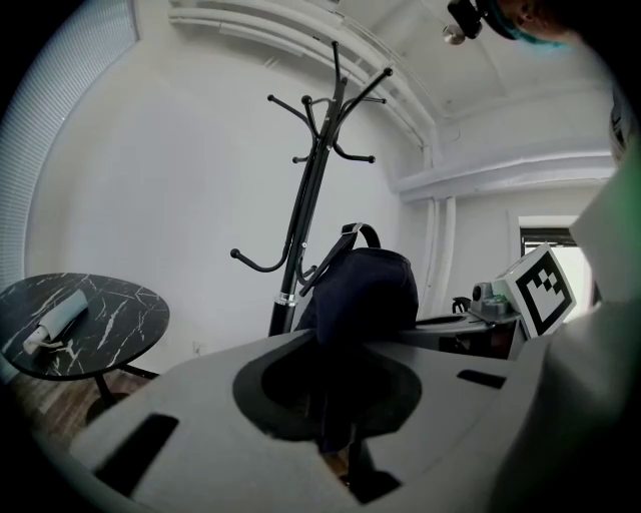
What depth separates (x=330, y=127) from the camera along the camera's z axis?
319 mm

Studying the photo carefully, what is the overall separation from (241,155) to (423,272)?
173.7cm

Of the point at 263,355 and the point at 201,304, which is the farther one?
the point at 201,304

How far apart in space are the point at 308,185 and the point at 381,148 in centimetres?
160.5

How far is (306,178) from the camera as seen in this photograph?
32.5 cm

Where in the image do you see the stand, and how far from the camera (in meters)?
[308,200], 0.318 meters

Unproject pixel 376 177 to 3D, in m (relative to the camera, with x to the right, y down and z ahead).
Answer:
(0.540, -0.761, 1.347)

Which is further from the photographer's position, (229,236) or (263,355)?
(229,236)

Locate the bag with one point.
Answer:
(361,287)

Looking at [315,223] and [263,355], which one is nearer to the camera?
[263,355]

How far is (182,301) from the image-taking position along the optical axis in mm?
657

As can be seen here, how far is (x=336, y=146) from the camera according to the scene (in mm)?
343

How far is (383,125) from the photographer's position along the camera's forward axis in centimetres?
140.2

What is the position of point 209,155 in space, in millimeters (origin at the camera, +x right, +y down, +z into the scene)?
(-673, -602, 694)

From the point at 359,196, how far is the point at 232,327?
1360 mm

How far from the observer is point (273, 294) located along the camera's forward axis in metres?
0.921

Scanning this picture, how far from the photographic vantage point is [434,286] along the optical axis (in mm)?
1183

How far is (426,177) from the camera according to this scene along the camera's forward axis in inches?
46.00

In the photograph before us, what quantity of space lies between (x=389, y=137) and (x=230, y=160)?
1.735 m
